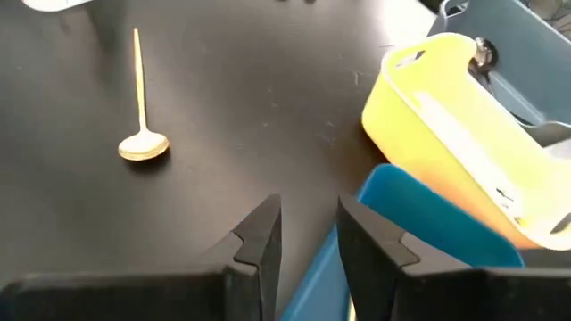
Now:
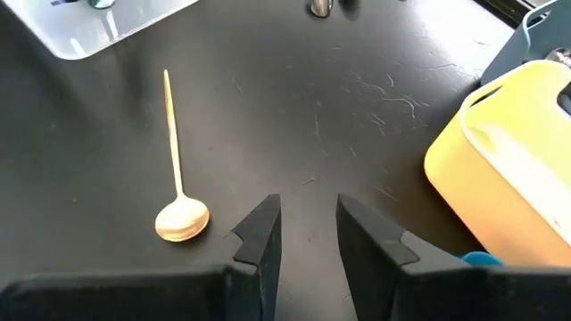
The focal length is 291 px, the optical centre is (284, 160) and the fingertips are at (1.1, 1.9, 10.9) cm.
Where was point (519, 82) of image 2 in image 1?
[434, 50]
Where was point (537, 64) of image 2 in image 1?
[446, 35]
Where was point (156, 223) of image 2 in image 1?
[119, 147]
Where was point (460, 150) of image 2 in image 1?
[390, 101]
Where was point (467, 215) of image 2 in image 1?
[400, 160]
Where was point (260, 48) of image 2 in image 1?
[226, 19]
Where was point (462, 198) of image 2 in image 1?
[395, 144]
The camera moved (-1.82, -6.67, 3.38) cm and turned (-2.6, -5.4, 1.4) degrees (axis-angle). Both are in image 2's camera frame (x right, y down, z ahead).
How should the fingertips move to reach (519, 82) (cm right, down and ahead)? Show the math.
In image 1: (434, 50)
Lens distortion: small
Corrected for the turn = (434, 50) rotated by (2.6, 5.4, -1.4) degrees = (471, 24)
Parallax in y = 24 − 82 = -58 px
Pixels from centre = 24 − 160 = -136 px
Depth = (focal length × move down − pixels from centre × move ahead) ÷ parallax = (291 × (-6.67) − (-136) × 3.38) ÷ (-58) = (-1940.97 − (-459.68)) ÷ (-58) = -1481.29 ÷ (-58) = 25.5 cm
Right of the camera ≈ 20.9 cm
Down from the camera ≈ -6.9 cm
From the fingertips = (right, down, depth) − fingertips = (20.9, -6.9, 25.5) − (1.1, 1.9, 10.9) = (19.8, -8.8, 14.6) cm
Between the fingers? no
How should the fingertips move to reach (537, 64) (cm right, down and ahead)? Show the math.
In image 1: (446, 35)
Lens distortion: small
Corrected for the turn = (446, 35) rotated by (2.6, 5.4, -1.4) degrees = (485, 6)
Parallax in y = 6 − 64 = -58 px
Pixels from centre = 6 − 160 = -154 px
Depth = (focal length × move down − pixels from centre × move ahead) ÷ parallax = (291 × (-6.67) − (-154) × 3.38) ÷ (-58) = (-1940.97 − (-520.52)) ÷ (-58) = -1420.45 ÷ (-58) = 24.5 cm
Right of the camera ≈ 21.6 cm
Down from the camera ≈ -8.2 cm
From the fingertips = (right, down, depth) − fingertips = (21.6, -8.2, 24.5) − (1.1, 1.9, 10.9) = (20.5, -10.1, 13.6) cm
Between the fingers? no
